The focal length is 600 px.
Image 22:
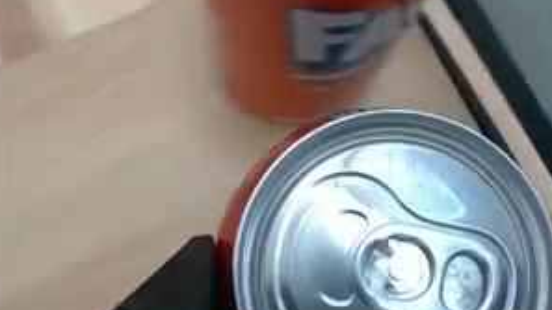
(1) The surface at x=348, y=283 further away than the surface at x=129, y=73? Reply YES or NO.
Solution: NO
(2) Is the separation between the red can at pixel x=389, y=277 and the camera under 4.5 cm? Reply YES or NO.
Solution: NO
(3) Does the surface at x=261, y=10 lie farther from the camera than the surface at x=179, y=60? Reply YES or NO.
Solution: NO
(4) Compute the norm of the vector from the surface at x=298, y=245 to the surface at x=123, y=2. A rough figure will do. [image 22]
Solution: 32 cm
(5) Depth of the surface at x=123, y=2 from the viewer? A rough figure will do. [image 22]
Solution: 38 cm
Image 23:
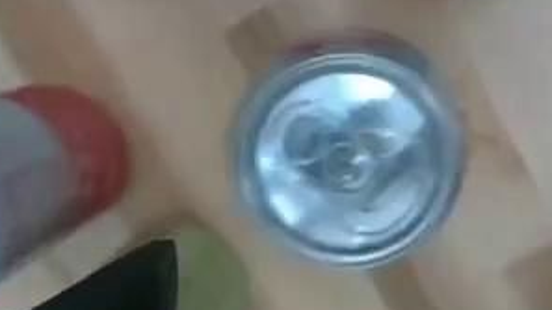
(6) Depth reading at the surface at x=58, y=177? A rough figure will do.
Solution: 22 cm
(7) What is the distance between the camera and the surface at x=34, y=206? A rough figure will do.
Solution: 21 cm
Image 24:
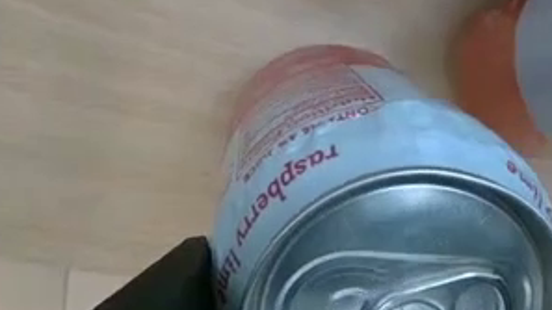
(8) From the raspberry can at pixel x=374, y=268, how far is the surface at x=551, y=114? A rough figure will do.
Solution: 10 cm
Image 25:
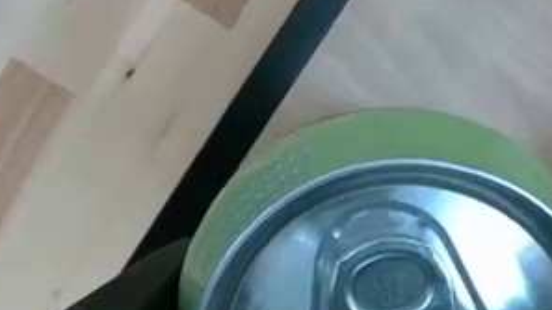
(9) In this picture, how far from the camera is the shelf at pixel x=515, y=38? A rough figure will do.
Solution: 20 cm
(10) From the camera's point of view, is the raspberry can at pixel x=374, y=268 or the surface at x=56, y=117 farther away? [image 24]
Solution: the surface at x=56, y=117
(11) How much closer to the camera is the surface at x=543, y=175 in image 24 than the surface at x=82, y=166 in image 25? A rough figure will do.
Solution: 11 cm
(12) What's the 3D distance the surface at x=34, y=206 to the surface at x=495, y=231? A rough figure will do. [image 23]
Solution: 19 cm
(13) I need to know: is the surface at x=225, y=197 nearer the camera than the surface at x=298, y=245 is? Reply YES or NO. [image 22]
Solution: NO
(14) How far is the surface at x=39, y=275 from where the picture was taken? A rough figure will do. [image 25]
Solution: 35 cm
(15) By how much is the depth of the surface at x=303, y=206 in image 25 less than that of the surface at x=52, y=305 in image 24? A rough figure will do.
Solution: 29 cm
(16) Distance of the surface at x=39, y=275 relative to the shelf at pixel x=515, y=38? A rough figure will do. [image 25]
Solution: 28 cm
